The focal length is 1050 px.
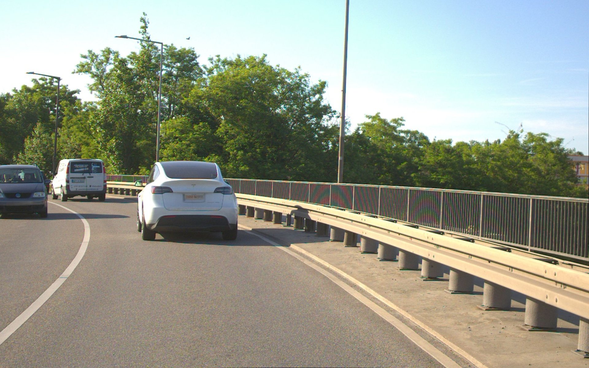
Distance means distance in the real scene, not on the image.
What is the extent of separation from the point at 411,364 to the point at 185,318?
3.20 meters

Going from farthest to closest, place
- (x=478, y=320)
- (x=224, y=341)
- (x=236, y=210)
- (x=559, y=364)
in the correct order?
(x=236, y=210), (x=478, y=320), (x=224, y=341), (x=559, y=364)

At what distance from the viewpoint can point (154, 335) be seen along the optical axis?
946 centimetres

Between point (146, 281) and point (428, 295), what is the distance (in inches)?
153

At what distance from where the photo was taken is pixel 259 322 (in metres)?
10.3

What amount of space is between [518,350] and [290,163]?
2100 inches

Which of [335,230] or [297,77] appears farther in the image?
[297,77]

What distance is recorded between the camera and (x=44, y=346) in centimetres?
880

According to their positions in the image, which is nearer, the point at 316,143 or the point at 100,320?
the point at 100,320

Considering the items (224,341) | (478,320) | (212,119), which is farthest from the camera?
(212,119)

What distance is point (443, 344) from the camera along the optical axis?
899 cm

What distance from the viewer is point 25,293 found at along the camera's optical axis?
41.2 feet

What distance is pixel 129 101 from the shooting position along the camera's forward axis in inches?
2579

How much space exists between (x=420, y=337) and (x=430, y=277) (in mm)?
4040

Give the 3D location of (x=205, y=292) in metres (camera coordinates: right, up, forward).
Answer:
(-1.05, -1.33, 12.60)

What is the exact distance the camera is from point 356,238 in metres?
18.3

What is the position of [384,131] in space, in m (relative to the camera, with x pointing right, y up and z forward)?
(6.55, 3.47, 74.94)

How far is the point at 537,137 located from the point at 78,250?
57.2 m

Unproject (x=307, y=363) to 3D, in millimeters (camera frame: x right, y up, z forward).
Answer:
(118, -1399, 8082)

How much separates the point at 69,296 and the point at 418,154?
212 feet

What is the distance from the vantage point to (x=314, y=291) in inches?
500

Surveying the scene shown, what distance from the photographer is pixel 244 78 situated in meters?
62.0

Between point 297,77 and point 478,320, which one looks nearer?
point 478,320
